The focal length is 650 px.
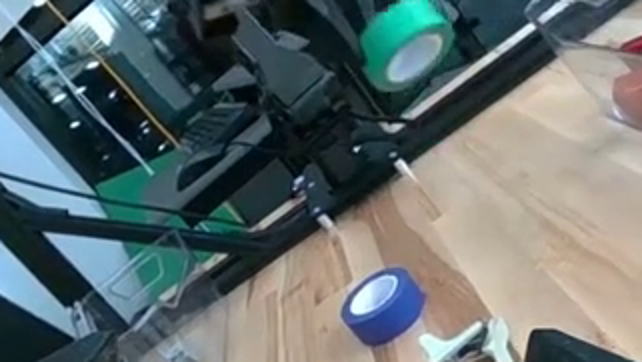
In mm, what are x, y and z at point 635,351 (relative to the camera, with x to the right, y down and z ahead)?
(157, 86, 330)

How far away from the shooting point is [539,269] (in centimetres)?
43.9

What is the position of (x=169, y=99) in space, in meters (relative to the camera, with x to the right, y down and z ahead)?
(-0.854, -0.453, 3.647)

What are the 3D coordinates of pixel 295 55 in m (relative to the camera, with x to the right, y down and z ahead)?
(-0.031, -0.138, 0.740)

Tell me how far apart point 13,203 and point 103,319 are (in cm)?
17.6

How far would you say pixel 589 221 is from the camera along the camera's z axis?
44.7 centimetres

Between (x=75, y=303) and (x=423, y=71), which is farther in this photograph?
(x=75, y=303)

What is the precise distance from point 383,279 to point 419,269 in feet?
0.15

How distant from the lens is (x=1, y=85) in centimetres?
347.6

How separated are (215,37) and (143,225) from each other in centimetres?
37.7

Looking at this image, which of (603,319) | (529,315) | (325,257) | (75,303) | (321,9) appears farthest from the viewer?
(75,303)

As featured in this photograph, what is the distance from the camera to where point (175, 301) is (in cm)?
80.2

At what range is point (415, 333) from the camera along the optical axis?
1.529ft

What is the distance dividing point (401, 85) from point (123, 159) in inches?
134.13

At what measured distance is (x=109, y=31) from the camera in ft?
11.61

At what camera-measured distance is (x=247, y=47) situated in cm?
73.5

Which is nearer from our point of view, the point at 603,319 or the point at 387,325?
the point at 603,319

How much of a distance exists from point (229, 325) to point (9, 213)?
29.3 centimetres

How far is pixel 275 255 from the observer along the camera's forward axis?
2.580ft

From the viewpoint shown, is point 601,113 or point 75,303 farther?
point 75,303

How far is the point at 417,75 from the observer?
1.487 ft

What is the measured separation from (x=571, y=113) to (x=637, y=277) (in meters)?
0.26

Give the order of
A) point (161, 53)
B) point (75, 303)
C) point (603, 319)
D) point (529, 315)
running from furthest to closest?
1. point (161, 53)
2. point (75, 303)
3. point (529, 315)
4. point (603, 319)
